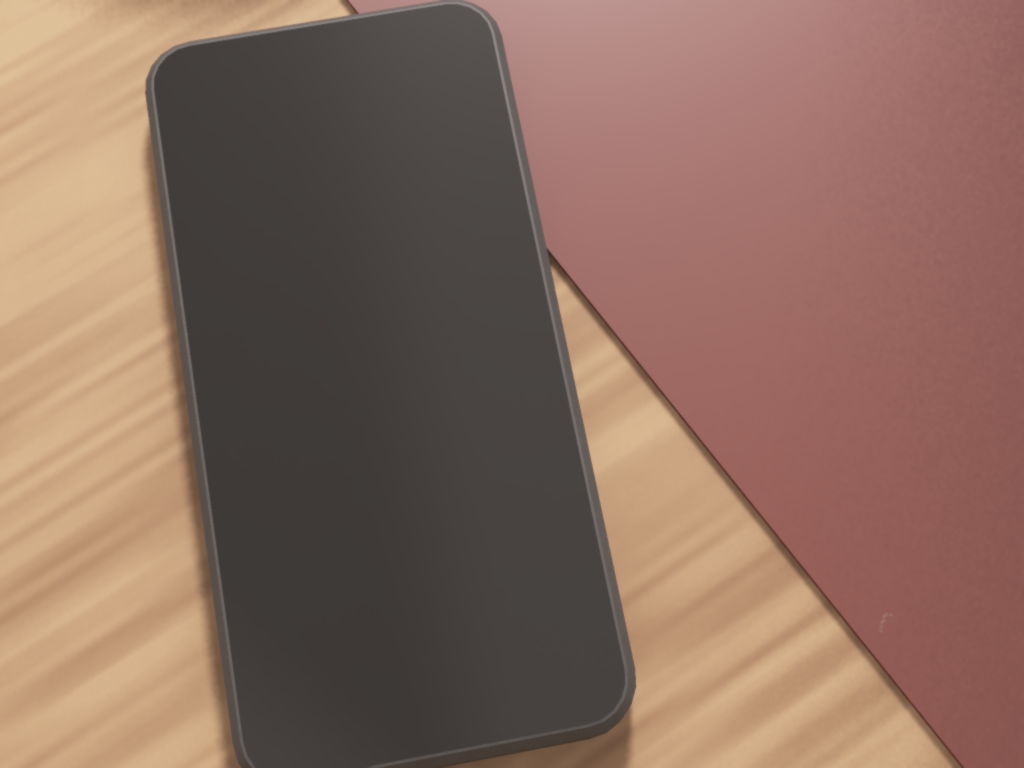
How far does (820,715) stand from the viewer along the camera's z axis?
0.927 feet

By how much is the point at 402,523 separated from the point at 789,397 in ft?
0.247

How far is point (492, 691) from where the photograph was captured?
27.4 centimetres

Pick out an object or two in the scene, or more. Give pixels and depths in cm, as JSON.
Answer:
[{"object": "phone", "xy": [381, 398], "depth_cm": 28.9}]

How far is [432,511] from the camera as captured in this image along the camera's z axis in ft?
0.929

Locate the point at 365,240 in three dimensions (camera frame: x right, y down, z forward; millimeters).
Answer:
(-27, -26, 298)

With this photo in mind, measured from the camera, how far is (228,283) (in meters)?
0.296

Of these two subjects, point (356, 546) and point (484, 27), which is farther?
point (484, 27)

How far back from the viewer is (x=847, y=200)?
12.22 inches

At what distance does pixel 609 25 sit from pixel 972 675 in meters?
0.142

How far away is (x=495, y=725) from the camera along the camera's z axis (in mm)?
272

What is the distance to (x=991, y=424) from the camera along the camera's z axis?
0.297m

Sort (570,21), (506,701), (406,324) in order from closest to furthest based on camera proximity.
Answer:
1. (506,701)
2. (406,324)
3. (570,21)

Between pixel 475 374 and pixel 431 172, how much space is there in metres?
0.041

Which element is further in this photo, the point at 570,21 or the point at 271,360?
the point at 570,21

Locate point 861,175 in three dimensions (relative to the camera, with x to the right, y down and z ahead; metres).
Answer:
(0.067, -0.040, 0.312)

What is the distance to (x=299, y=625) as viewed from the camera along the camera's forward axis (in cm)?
27.7

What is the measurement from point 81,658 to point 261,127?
103 millimetres
